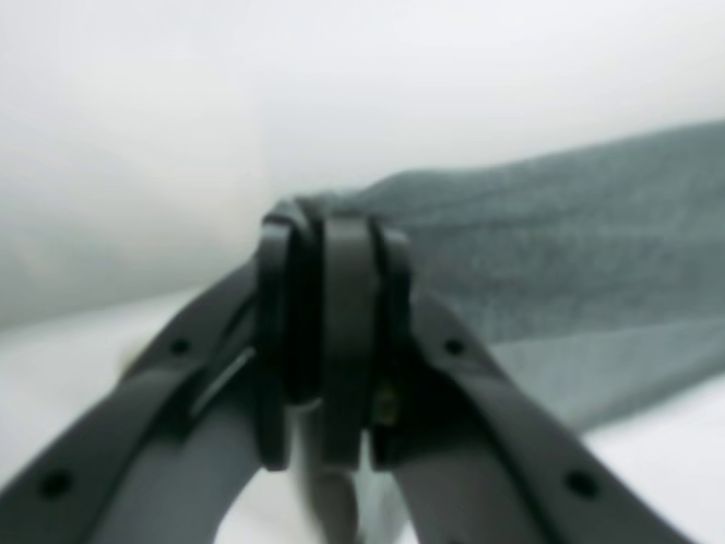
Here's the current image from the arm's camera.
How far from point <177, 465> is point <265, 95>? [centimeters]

53.8

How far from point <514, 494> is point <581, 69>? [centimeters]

66.2

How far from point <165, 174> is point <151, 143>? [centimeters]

4.0

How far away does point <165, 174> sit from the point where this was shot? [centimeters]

60.6

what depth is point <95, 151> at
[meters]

0.566

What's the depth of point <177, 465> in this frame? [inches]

3.0

